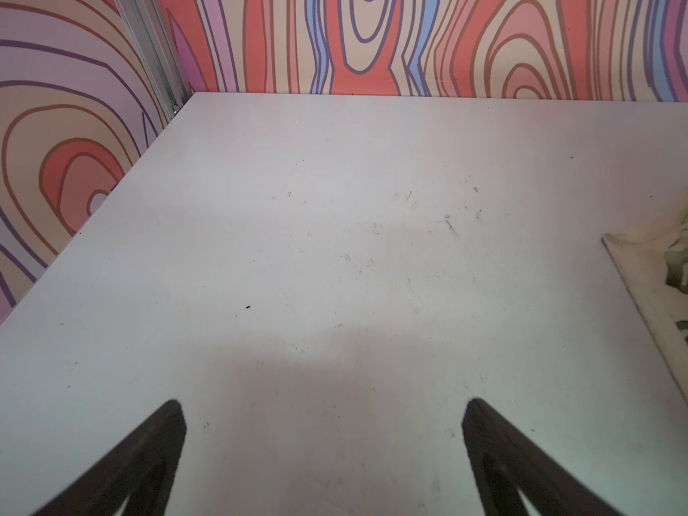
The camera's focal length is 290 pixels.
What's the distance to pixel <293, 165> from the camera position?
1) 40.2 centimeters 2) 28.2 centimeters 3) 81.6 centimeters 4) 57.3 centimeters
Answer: 2
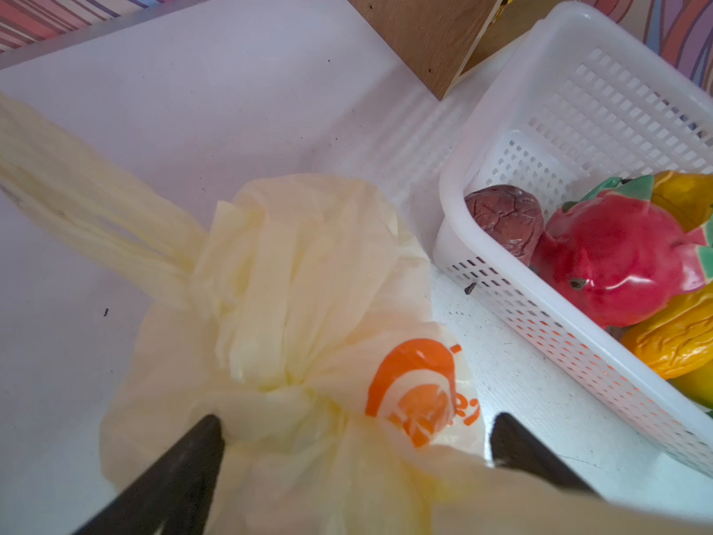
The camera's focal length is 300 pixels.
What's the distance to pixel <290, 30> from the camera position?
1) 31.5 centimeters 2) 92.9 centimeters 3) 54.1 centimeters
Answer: 1
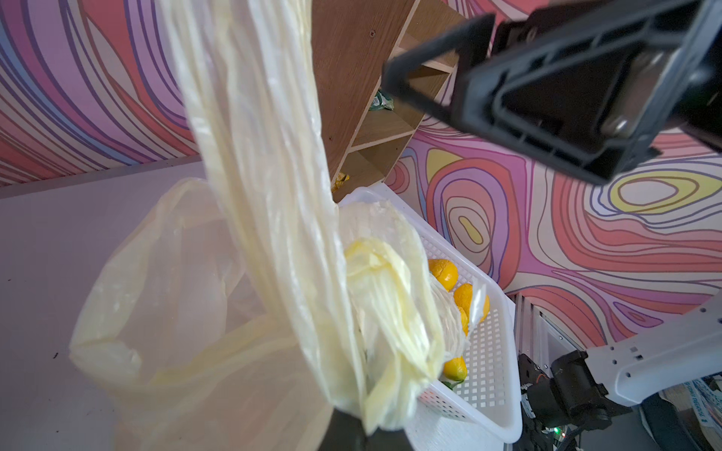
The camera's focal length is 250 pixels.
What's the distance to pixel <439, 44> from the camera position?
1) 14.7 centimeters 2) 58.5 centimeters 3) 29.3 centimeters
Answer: 1
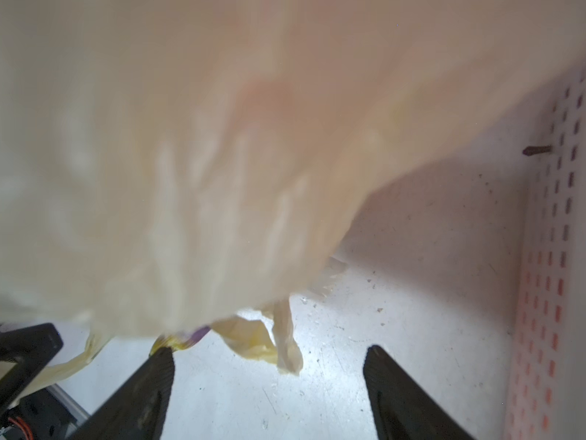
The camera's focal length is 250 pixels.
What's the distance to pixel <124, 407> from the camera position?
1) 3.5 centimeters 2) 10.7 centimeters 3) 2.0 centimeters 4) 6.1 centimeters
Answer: 4
